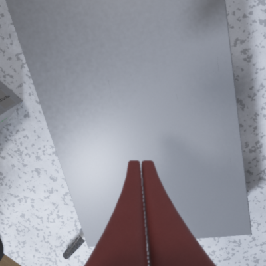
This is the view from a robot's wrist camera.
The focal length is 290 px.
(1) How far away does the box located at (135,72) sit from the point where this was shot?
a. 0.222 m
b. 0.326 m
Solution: a.
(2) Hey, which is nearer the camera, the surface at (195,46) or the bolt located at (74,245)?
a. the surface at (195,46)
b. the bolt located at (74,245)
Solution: a.
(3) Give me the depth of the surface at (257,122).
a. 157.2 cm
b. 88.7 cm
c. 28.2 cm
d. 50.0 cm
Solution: c.
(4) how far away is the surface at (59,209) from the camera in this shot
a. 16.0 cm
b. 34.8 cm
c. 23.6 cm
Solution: b.
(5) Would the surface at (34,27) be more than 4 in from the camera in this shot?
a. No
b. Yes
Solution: b.
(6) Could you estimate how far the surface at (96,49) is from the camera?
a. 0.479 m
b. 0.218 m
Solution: b.
